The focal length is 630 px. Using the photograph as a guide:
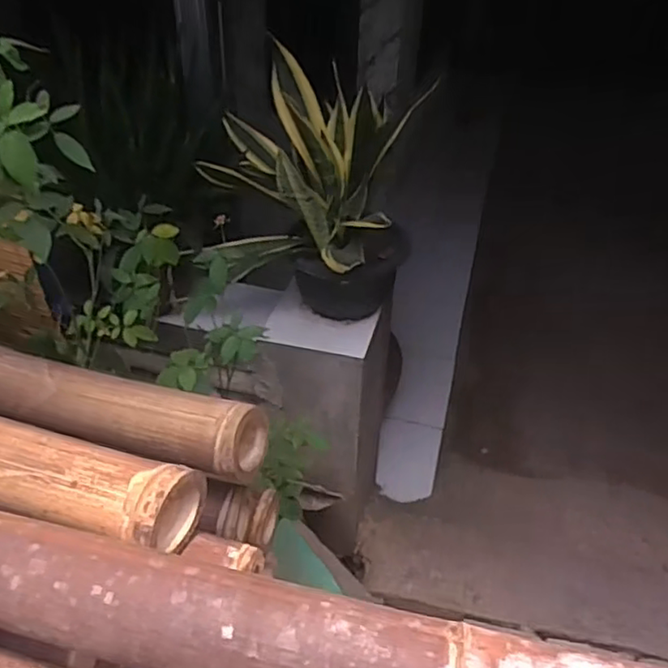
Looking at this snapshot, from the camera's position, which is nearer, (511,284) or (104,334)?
(104,334)

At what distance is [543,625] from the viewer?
5.081 ft

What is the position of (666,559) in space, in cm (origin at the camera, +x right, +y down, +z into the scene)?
(96.3, 65.3, 182.4)

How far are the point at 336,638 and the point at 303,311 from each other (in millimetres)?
1044

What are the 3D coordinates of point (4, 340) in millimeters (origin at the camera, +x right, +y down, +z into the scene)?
(-570, 12, 1091)

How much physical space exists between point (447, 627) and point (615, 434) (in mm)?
2054

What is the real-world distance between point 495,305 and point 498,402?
1.718 feet

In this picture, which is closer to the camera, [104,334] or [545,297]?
[104,334]

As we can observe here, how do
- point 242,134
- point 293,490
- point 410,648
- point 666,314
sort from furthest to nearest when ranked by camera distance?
point 666,314 → point 242,134 → point 293,490 → point 410,648

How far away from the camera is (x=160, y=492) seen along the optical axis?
502 millimetres

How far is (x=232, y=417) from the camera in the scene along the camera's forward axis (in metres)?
0.635

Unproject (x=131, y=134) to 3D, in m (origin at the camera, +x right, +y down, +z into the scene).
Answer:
(-0.381, -0.377, 1.189)

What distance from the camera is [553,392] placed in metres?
2.403

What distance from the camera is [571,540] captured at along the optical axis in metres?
1.898

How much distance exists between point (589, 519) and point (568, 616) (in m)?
0.458

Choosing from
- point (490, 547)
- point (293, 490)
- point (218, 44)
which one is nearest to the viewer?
point (293, 490)

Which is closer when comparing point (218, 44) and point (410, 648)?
point (410, 648)

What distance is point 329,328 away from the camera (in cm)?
136.1

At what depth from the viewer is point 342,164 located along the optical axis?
121.9cm

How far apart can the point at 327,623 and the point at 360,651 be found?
26 millimetres

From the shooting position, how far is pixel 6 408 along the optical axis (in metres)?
0.729

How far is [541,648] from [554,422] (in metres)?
2.012

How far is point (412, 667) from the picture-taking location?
0.384 metres
